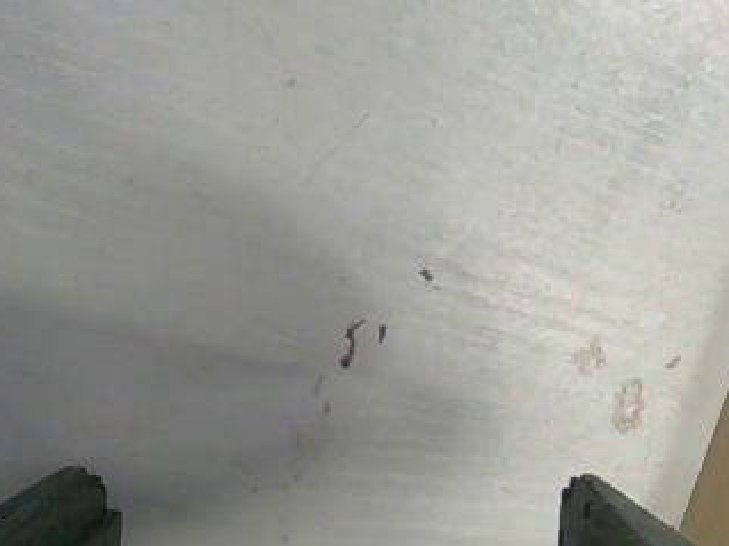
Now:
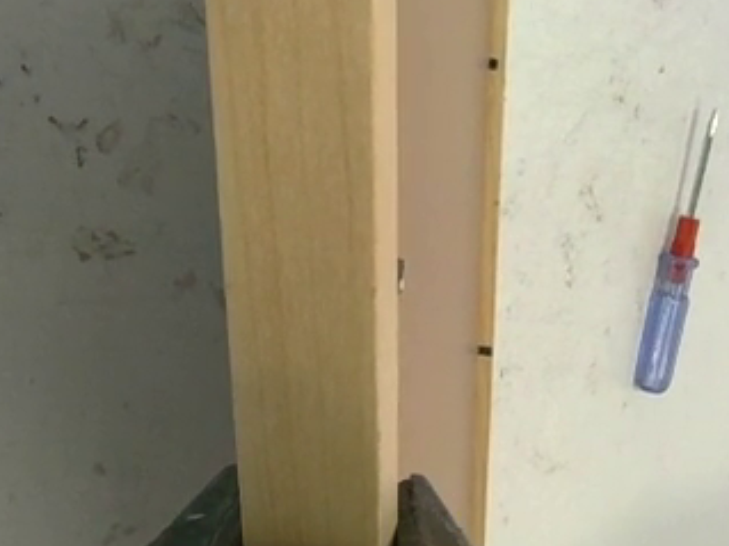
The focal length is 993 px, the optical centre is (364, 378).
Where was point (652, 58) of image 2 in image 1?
out of view
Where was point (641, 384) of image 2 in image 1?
out of view
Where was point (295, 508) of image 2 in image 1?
moved
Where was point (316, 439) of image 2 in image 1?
moved
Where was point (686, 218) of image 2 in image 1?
out of view
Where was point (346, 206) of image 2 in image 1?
moved
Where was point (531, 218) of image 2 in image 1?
out of view
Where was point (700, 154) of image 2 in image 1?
out of view
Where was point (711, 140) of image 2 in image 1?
out of view
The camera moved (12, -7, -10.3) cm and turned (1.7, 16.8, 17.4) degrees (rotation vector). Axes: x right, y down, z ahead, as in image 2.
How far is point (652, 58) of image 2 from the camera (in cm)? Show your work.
In image 1: out of view, so can't triangulate
Depth by eye: about 50.8 cm
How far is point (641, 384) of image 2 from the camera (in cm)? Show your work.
In image 1: out of view, so can't triangulate
Depth by eye: about 58.6 cm
